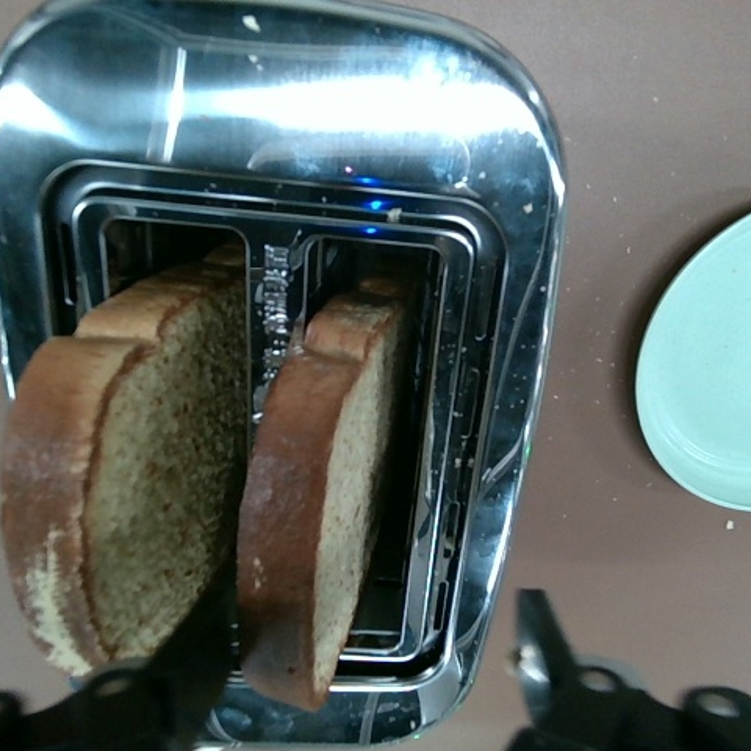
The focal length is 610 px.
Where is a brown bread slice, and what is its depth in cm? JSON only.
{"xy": [316, 465], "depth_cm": 13.2}
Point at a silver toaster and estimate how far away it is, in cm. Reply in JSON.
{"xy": [330, 136], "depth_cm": 14.5}
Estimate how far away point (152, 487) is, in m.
0.158
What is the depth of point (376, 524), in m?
0.198
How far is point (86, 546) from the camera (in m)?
0.131
